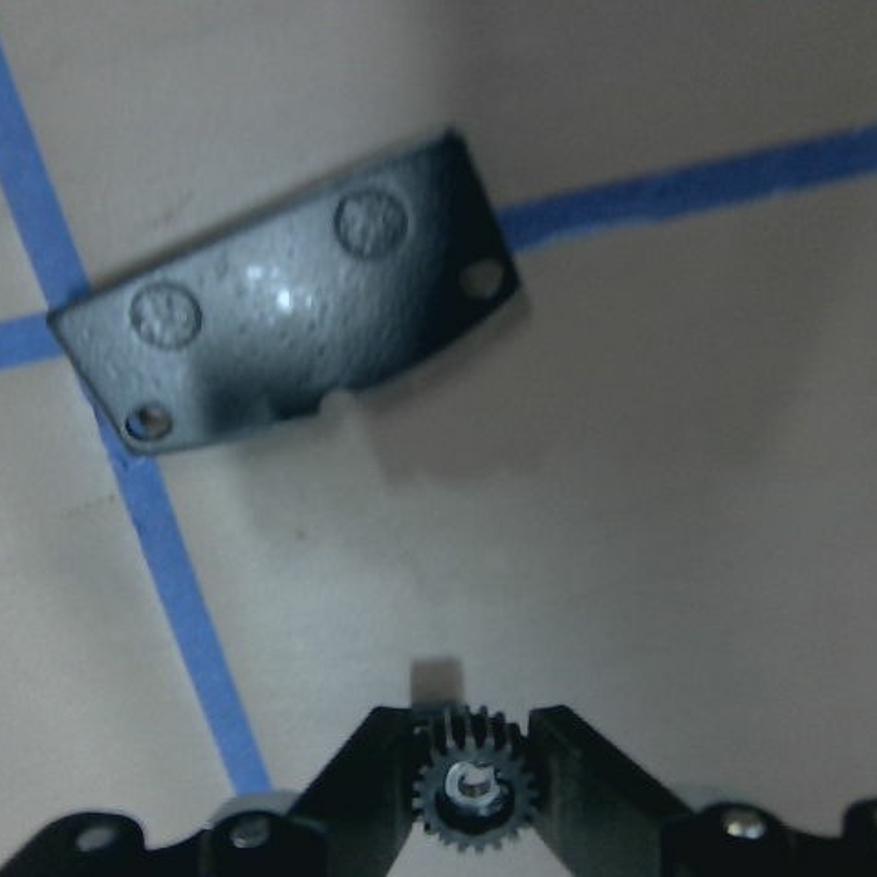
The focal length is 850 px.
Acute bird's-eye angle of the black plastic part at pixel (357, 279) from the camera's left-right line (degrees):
23°
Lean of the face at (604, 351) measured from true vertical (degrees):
90°
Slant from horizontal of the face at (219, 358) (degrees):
1°
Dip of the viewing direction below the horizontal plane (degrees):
69°
